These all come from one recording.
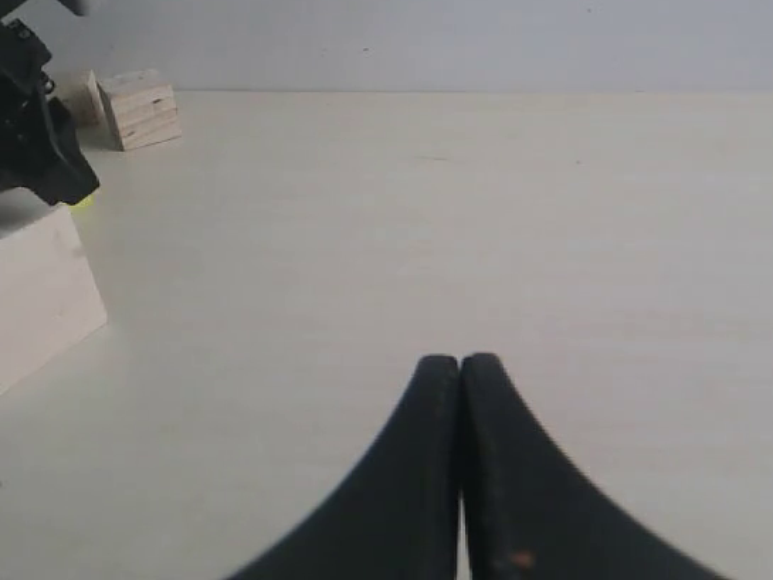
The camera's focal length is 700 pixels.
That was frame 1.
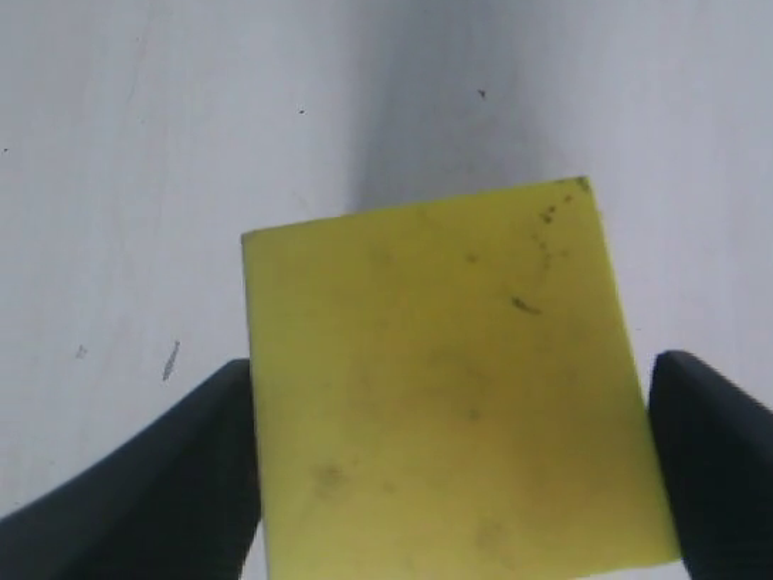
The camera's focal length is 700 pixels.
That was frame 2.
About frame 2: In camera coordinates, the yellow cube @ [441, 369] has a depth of 11.1 centimeters.
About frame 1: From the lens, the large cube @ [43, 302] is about 37.0 centimeters away.
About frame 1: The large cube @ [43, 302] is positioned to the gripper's left.
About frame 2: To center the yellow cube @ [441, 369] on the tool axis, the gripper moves 0.3 centimeters to the left and 1.2 centimeters up.
